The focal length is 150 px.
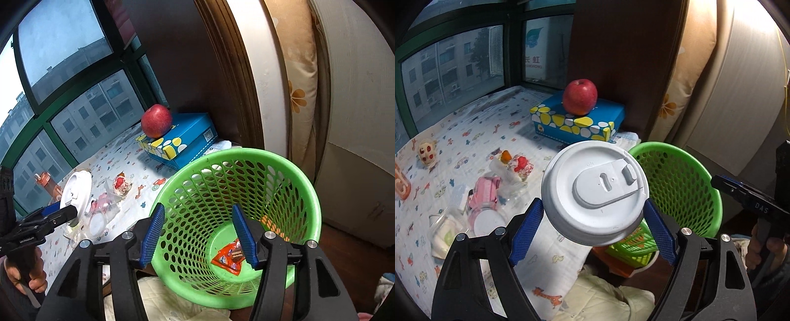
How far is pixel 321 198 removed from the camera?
52.4cm

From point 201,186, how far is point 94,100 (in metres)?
0.846

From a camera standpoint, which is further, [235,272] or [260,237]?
[235,272]

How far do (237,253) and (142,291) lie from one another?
0.897 ft

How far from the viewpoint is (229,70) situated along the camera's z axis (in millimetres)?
264

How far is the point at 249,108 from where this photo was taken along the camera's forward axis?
1.079ft

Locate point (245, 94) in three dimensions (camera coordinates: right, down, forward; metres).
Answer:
(0.109, -0.168, 0.305)

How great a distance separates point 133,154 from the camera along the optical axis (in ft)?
1.996

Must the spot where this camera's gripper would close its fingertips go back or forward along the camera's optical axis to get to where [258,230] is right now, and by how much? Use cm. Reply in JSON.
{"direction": "back", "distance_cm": 4.6}

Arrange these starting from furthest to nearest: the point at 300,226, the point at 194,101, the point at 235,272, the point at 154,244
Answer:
the point at 194,101 → the point at 235,272 → the point at 300,226 → the point at 154,244

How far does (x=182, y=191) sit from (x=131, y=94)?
838 mm

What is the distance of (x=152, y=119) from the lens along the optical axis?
1.168 ft

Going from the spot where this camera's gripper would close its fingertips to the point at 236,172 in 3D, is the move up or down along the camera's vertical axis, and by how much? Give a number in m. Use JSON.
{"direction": "up", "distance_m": 0.029}

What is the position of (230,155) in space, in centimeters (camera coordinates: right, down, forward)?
(6.6, -2.5, 29.6)

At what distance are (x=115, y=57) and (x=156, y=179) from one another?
813 mm

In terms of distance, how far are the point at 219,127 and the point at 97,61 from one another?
0.830 m

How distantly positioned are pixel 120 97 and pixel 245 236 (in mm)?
1001

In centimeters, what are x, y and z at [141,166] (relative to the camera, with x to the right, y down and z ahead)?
(-19.2, -0.4, 50.2)

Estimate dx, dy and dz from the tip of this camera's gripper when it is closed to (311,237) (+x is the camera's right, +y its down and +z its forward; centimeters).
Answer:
(14.0, 4.9, 0.4)

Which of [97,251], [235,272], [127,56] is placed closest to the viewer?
[97,251]

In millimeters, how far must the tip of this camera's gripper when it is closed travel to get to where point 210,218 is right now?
278

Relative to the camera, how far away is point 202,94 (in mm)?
360

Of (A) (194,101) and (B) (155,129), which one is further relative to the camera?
(A) (194,101)

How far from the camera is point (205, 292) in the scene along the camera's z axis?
0.144 meters

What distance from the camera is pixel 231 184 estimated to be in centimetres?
34.5

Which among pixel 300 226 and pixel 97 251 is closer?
pixel 97 251

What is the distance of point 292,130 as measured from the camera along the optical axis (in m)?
0.574
